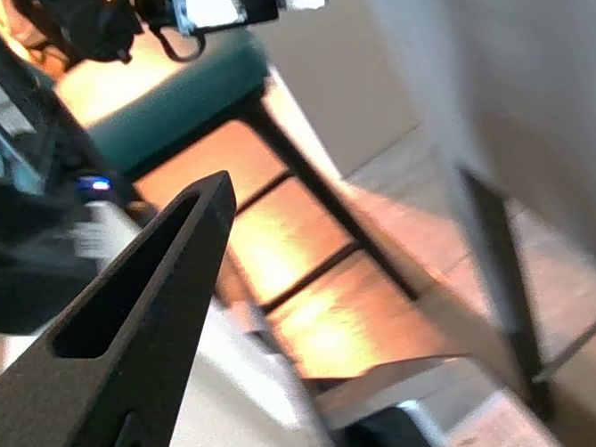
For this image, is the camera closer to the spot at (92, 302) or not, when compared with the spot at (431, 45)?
Yes.
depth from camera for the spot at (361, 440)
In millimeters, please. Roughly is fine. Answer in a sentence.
The z-distance from the camera to the spot at (361, 440) is 714 mm.
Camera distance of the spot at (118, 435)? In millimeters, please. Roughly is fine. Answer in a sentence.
The spot at (118, 435) sits 80 mm from the camera.
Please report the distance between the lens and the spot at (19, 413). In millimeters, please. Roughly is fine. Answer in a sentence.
The photo places the spot at (19, 413) at a depth of 75 mm.
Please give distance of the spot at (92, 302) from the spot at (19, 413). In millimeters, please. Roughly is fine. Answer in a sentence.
In the real scene, the spot at (92, 302) and the spot at (19, 413) are separated by 21 mm, point to point.
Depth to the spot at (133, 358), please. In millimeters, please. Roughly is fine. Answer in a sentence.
From the viewpoint of this photo, the spot at (133, 358) is 84 mm away.
